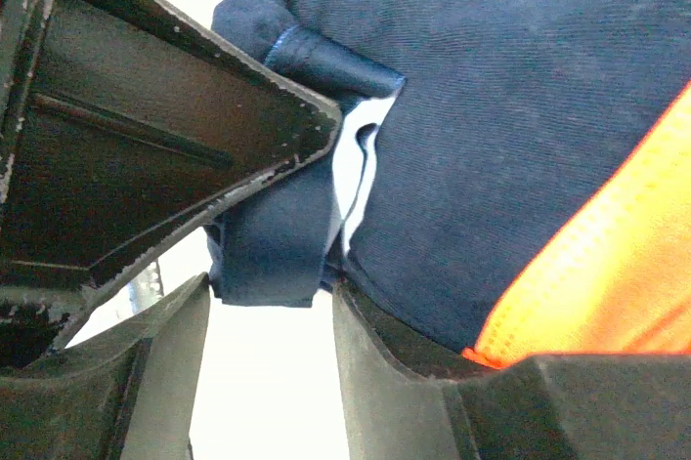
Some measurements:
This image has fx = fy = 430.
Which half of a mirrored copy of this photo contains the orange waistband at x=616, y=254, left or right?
left
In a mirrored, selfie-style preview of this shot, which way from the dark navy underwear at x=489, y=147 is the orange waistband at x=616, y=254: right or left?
left
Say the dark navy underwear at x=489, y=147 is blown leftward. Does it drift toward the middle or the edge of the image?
the middle
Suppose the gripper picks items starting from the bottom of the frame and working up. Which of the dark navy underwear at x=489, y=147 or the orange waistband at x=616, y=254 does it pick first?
the orange waistband
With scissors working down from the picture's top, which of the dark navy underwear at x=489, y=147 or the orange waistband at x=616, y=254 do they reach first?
the dark navy underwear
